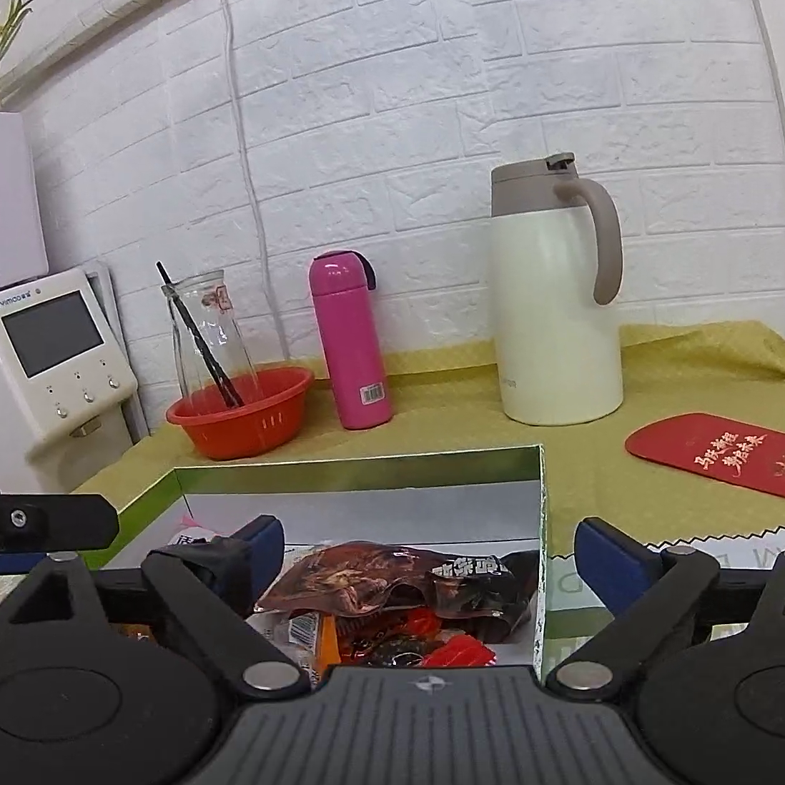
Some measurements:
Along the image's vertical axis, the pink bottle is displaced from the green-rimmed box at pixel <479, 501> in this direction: up.
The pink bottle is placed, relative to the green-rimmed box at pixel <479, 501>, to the left in this shot.
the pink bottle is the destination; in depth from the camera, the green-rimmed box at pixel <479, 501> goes farther
